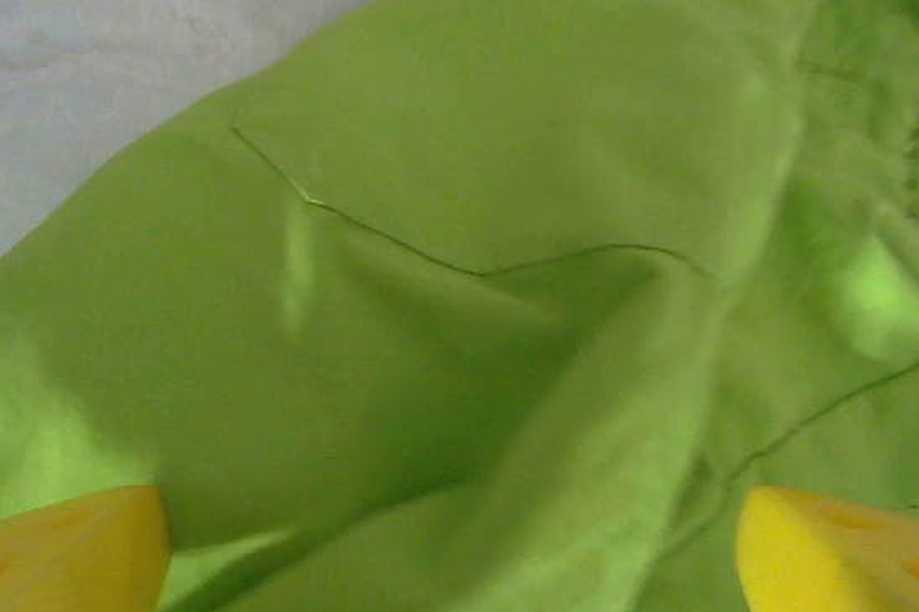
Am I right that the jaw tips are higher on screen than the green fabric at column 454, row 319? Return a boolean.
False
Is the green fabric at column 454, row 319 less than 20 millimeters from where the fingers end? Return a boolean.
False
